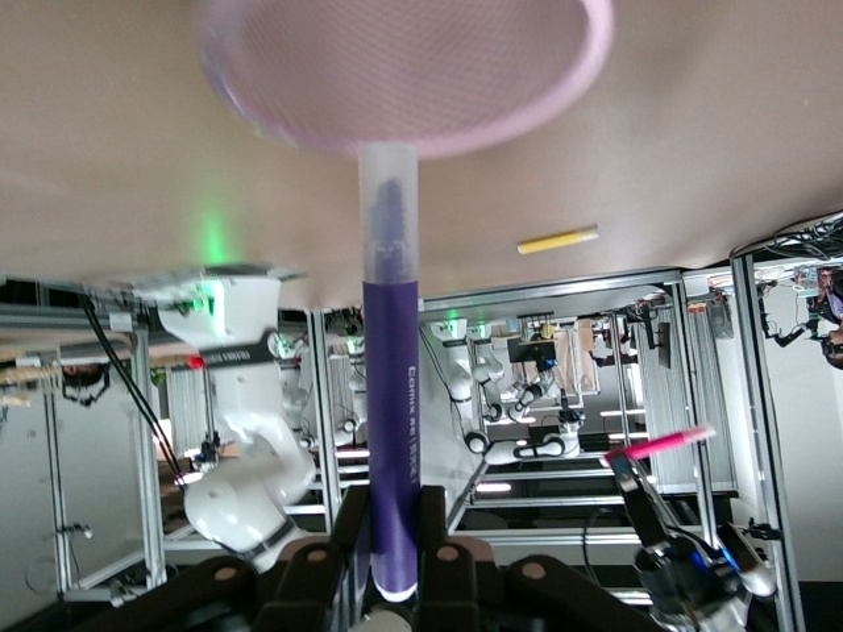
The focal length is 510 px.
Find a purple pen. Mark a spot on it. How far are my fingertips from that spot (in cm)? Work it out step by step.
Where the fingertips would meet: at (393, 514), depth: about 16.4 cm
Purple pen: at (393, 396), depth: about 13.9 cm
Forward = object depth - fingertip depth = 13.9 - 16.4 = -2.5 cm
Right of the fingertips: about 0.1 cm
Down from the fingertips: about -4.2 cm
Total distance = sqrt(forward^2 + right^2 + down^2) = sqrt((-2.5)^2 + 0.1^2 + (-4.2)^2) = 4.9 cm
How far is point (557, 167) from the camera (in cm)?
45.9
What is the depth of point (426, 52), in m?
0.227
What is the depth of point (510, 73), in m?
0.247
